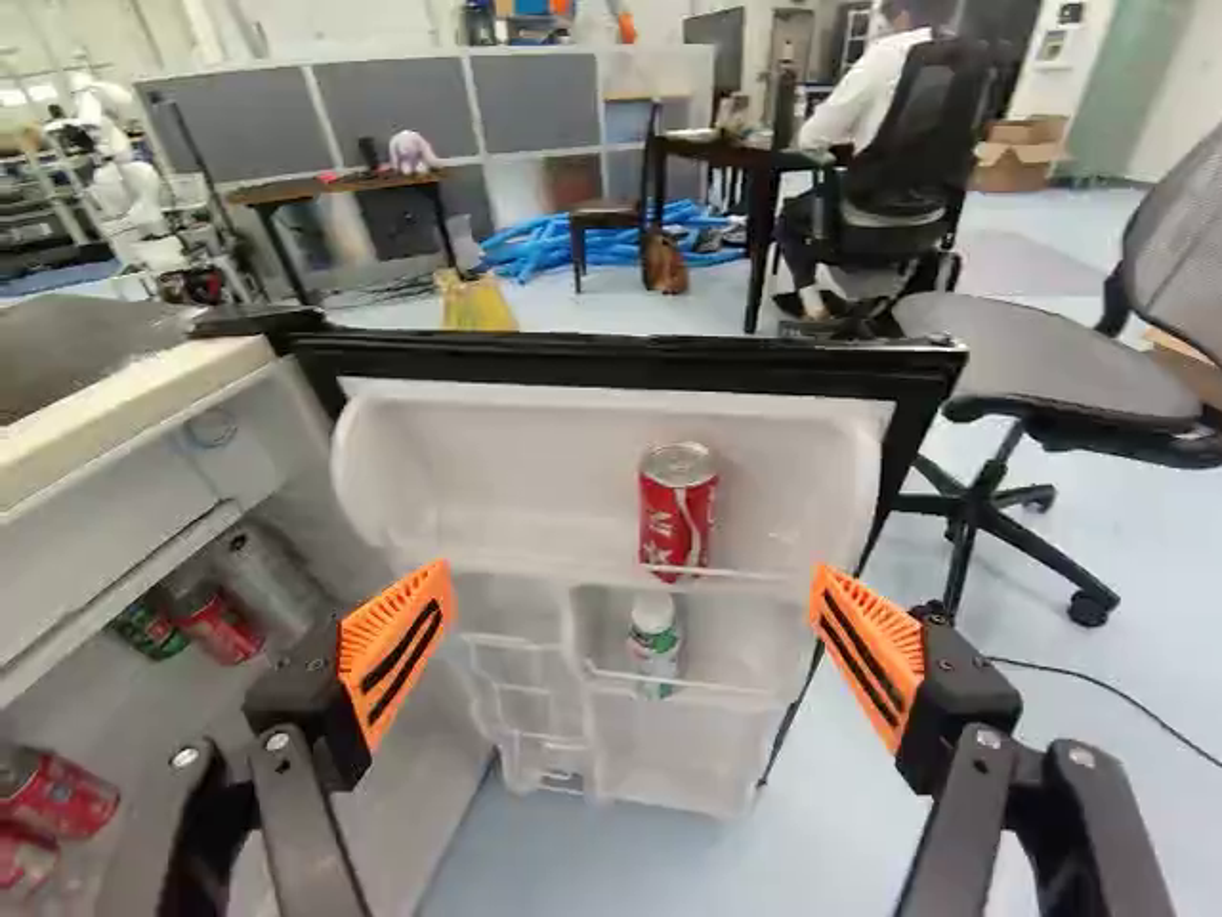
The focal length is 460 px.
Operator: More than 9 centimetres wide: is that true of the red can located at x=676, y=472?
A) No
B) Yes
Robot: A) No
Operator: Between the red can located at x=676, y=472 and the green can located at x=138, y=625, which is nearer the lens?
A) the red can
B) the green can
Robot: A) the red can
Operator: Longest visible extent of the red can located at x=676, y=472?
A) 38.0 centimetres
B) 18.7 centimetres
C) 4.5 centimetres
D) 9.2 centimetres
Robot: D) 9.2 centimetres
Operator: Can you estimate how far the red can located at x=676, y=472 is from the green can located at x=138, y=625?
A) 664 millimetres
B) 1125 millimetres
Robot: A) 664 millimetres
